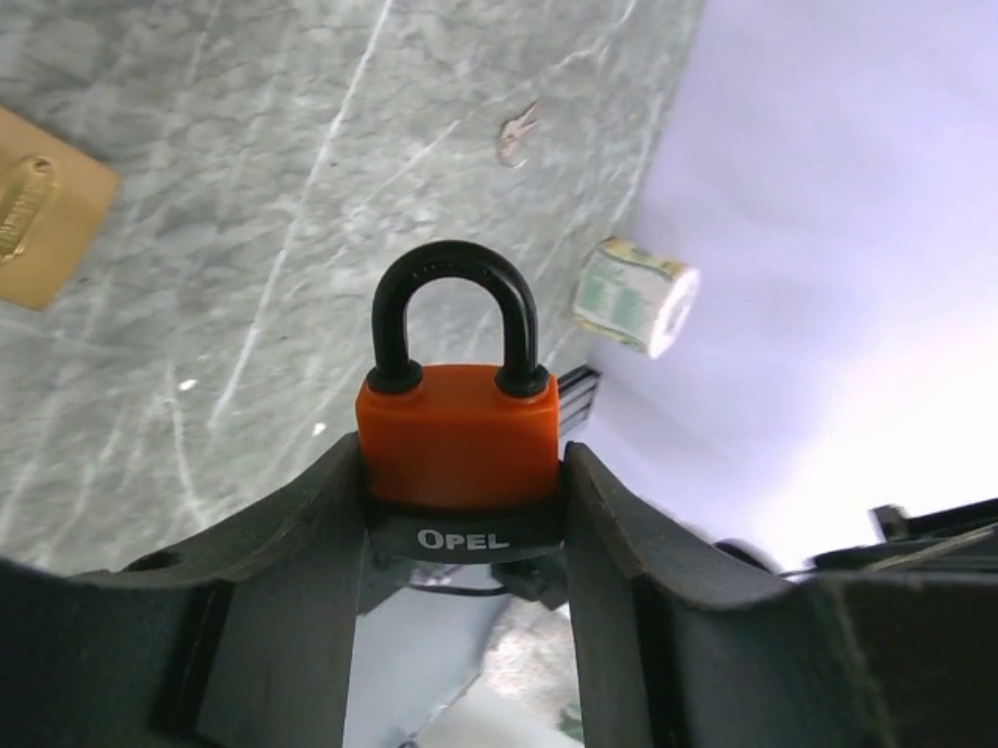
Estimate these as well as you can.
[request] Should a gripper that must stay clear of the orange padlock avoid moving left from the paper roll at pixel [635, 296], as seen by the camera?
[reply] yes
[request] To widen the gap between the paper roll and the orange padlock by nudging only the orange padlock, which side of the orange padlock do you touch, right or left, in the camera's view?
[reply] right
[request] If the paper roll were perfectly sharp in this shot, would any blur on the orange padlock come from it being behind the focus or in front of the focus?
[reply] in front of the focus
[request] Which would a tape measure from the camera show a smaller reading for, the orange padlock or the paper roll?
[reply] the orange padlock
